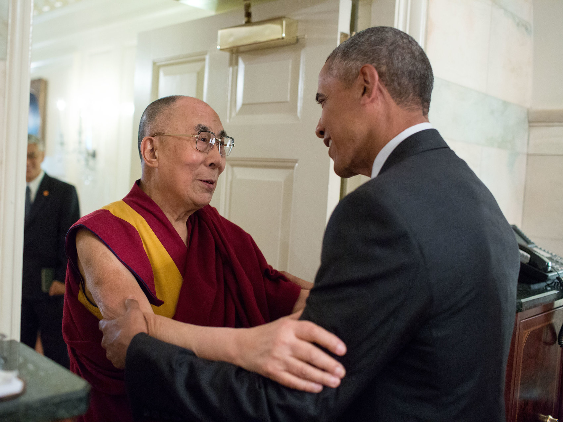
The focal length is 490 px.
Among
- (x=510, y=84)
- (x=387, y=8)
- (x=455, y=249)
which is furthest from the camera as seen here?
(x=510, y=84)

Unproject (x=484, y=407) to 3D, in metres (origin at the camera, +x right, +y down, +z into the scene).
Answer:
(0.39, 0.37, 0.93)

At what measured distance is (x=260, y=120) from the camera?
2309 millimetres

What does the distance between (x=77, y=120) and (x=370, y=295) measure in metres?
4.34

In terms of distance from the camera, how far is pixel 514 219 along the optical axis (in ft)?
8.86

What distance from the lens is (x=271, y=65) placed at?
2.27 meters

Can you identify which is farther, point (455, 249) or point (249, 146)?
point (249, 146)

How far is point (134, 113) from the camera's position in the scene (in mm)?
2748

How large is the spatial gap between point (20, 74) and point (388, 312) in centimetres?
110

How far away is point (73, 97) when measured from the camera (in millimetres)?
4590

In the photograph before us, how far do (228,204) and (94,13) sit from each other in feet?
9.61

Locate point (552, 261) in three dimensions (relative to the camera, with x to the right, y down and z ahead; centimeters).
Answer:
(115, 21, 207)

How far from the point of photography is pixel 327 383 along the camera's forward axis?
88cm

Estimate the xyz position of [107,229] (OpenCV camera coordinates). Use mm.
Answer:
(-479, 52, 1345)

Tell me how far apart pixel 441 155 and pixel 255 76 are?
56.6 inches

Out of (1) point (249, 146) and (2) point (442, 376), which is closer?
(2) point (442, 376)

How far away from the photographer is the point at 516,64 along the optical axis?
2641 mm

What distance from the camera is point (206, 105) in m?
1.63

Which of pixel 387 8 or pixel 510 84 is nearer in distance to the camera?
pixel 387 8

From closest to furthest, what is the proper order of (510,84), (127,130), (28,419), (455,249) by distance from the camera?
1. (28,419)
2. (455,249)
3. (510,84)
4. (127,130)

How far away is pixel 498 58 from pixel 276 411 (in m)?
2.27

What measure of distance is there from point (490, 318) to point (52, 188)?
9.32 feet

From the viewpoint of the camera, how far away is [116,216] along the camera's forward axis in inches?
55.8
